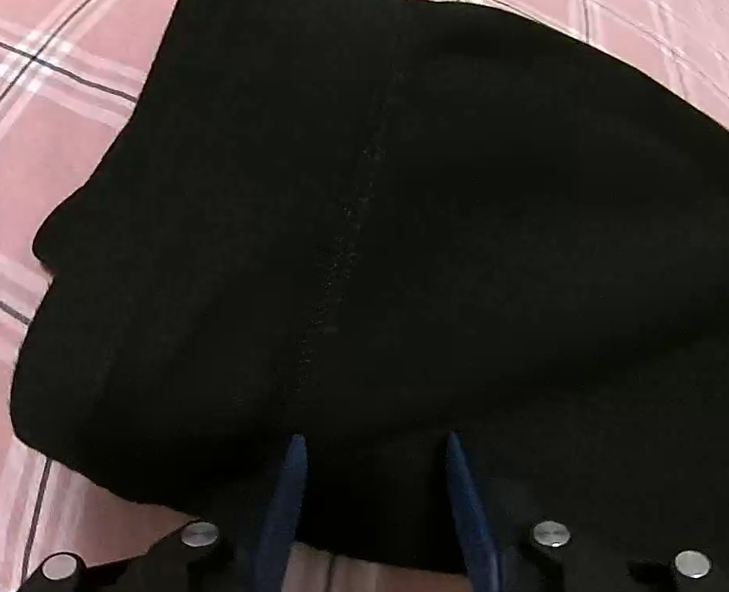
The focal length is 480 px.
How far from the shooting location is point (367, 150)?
0.146m

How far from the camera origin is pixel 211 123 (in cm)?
13.6

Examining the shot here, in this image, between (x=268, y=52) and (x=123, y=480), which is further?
(x=268, y=52)

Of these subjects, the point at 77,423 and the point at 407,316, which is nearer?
the point at 77,423

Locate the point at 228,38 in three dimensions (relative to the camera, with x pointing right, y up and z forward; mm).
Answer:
(-48, 92, 148)

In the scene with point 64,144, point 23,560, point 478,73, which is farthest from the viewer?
point 478,73

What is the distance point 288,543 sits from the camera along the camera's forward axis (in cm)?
8.7

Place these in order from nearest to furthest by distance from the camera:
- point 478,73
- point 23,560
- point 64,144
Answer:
1. point 23,560
2. point 64,144
3. point 478,73

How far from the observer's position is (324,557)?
106 mm

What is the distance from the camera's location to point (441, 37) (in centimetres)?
16.8

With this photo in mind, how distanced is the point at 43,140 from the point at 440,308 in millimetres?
134

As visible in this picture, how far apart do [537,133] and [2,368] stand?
18.9 centimetres

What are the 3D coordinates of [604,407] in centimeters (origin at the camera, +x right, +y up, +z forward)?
(7.6, -3.4, 13.6)

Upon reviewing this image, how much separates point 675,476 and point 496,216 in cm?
11.0

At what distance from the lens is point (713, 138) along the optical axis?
18.8 cm

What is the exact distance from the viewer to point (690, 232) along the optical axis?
16.9 cm

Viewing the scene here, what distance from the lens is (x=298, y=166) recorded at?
0.139m

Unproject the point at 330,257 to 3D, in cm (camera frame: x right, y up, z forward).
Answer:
(-0.9, 1.0, 13.1)

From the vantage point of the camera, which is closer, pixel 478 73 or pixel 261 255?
pixel 261 255

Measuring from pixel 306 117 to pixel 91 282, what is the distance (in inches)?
3.21

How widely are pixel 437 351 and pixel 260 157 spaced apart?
7.5 centimetres

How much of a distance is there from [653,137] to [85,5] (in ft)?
0.834

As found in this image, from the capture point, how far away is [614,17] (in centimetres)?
24.6
